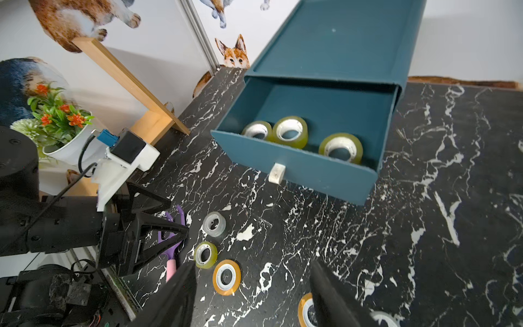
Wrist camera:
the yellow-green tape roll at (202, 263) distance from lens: 35.6cm
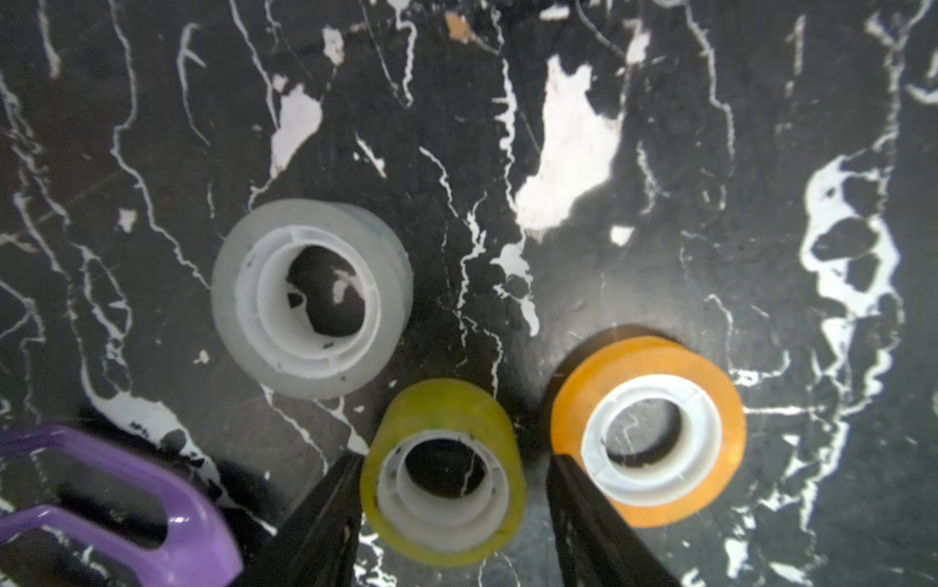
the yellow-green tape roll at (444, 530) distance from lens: 9.5cm
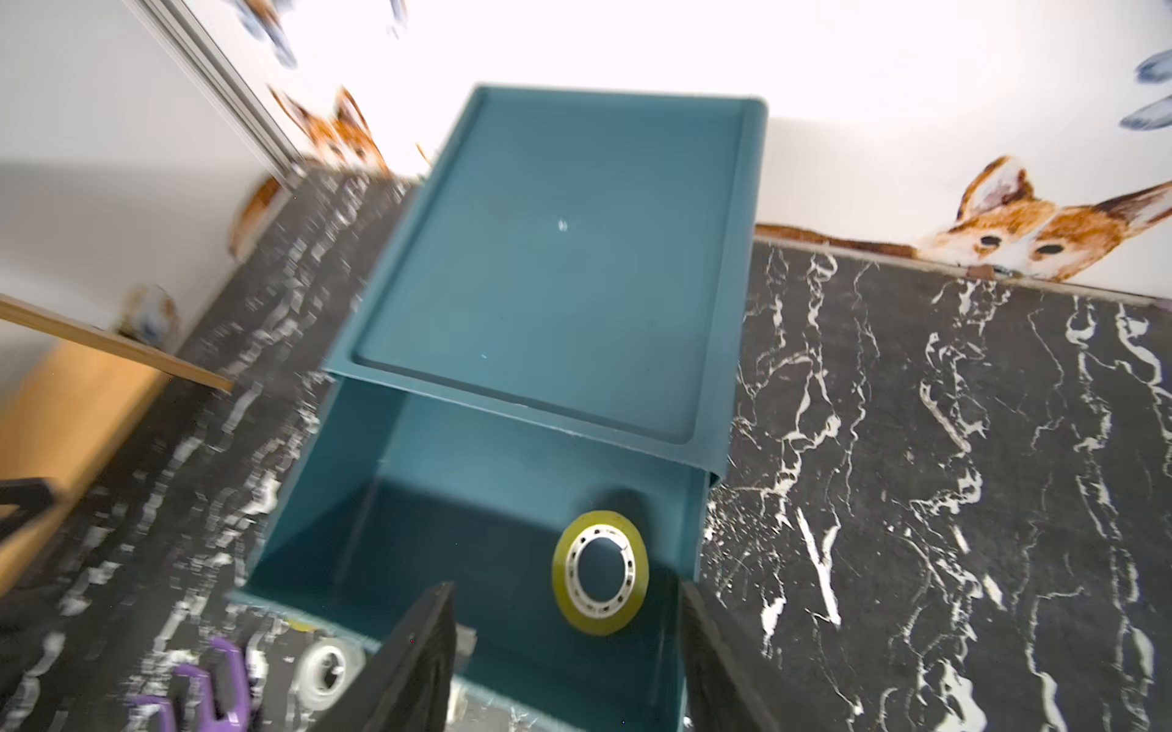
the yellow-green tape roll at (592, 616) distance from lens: 18.9cm
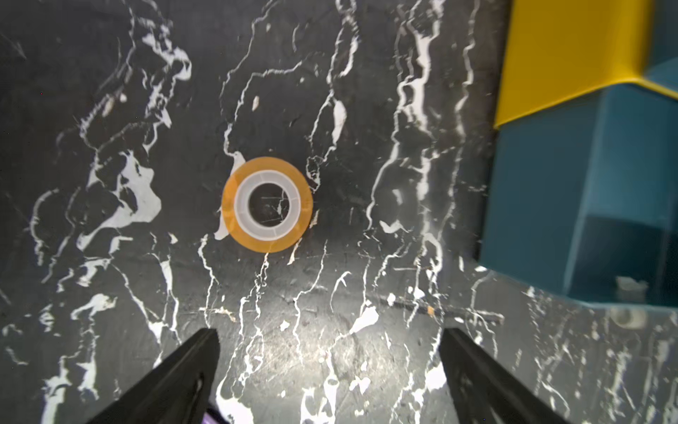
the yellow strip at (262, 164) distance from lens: 15.0cm
